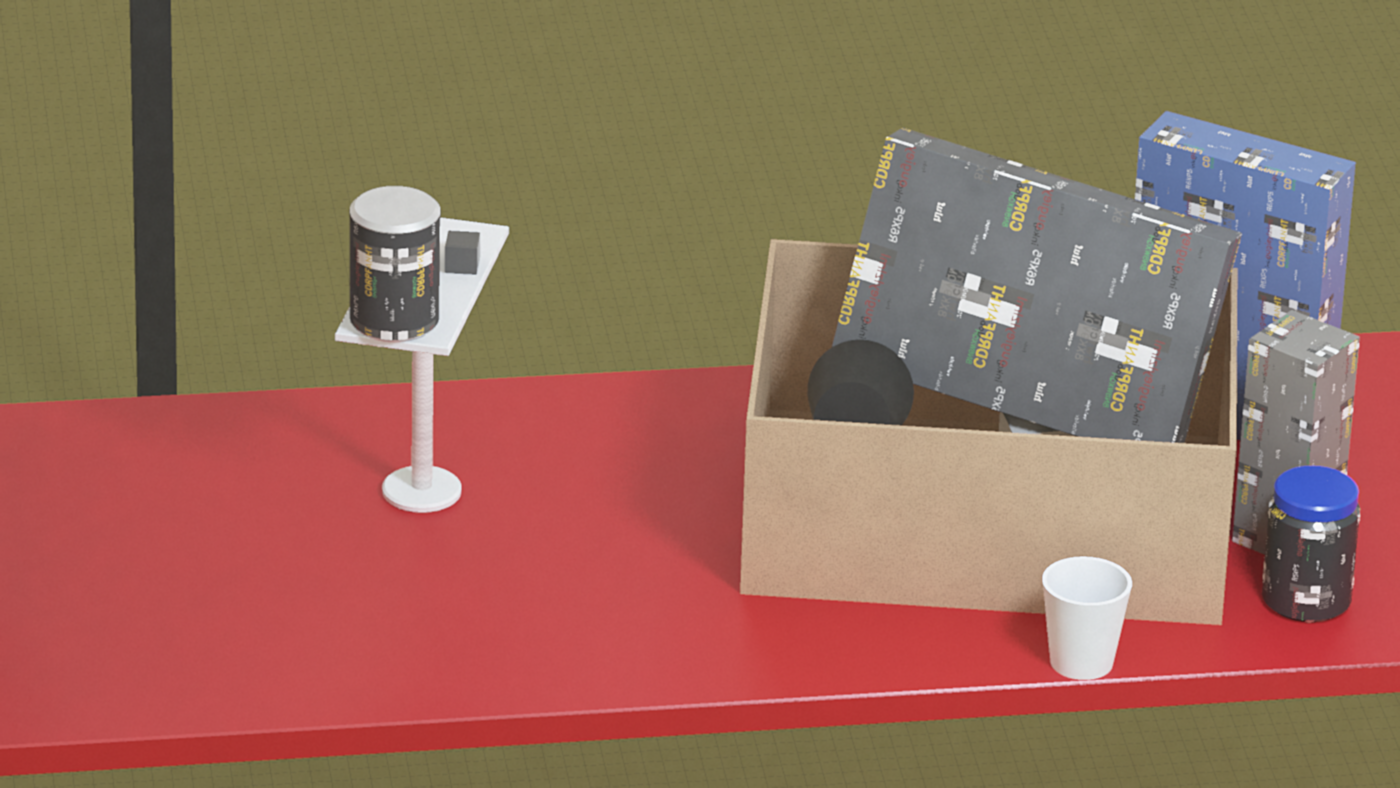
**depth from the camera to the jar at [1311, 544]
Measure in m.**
5.35

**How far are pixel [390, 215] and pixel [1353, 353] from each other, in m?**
0.81

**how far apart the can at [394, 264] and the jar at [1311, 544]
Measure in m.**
0.79

